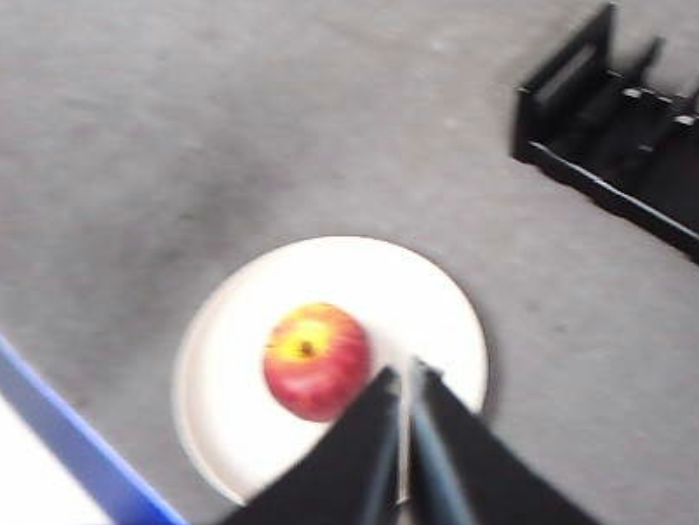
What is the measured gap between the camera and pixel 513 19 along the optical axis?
70.0 cm

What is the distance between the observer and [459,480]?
0.09 metres

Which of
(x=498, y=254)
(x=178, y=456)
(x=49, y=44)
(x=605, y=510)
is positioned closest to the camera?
(x=605, y=510)

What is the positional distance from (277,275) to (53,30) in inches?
13.97

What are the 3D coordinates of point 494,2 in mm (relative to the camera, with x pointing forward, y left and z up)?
(714, -135, 243)

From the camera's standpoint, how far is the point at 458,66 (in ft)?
2.22

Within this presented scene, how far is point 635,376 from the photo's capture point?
518 mm

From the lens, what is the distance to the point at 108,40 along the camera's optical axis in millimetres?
732

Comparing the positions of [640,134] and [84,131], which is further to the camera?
[84,131]

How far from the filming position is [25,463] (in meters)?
0.54

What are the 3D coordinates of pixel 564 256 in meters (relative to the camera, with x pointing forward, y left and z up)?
(0.570, -0.159, 0.004)

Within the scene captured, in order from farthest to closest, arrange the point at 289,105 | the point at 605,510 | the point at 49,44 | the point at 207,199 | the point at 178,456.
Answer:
1. the point at 49,44
2. the point at 289,105
3. the point at 207,199
4. the point at 178,456
5. the point at 605,510

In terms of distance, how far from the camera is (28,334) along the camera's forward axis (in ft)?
1.91

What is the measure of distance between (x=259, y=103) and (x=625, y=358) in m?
0.37

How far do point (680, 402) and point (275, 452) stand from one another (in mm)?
266

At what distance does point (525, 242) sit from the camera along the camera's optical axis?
1.902 ft

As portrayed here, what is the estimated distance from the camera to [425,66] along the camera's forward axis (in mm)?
680

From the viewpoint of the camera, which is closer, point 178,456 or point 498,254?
point 178,456

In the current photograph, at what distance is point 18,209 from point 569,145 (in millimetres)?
435

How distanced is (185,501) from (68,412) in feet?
0.35

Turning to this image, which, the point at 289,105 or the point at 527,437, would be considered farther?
the point at 289,105

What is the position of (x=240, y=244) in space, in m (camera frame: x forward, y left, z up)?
(0.605, 0.082, 0.014)

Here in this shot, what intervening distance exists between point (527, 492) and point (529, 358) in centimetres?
45.9
